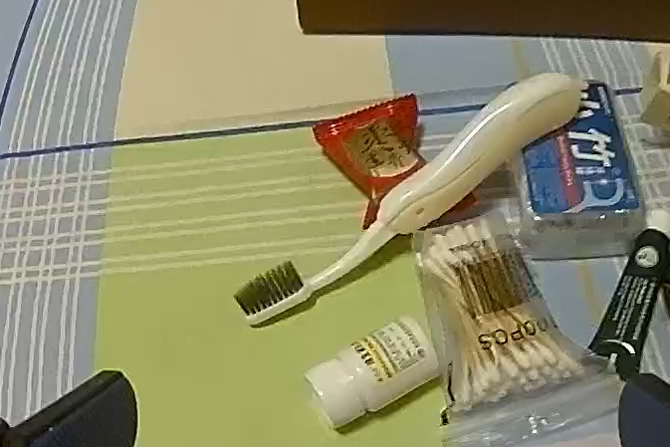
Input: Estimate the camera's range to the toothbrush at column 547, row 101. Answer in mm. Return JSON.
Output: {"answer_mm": 315}
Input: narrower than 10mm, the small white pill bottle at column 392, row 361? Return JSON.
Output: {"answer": false}
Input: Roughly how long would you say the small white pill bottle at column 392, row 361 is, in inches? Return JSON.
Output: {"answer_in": 2}
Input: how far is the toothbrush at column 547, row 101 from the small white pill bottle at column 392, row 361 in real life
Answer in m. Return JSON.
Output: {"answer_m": 0.13}
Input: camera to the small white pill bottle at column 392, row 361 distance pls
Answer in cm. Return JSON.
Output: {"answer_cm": 27}
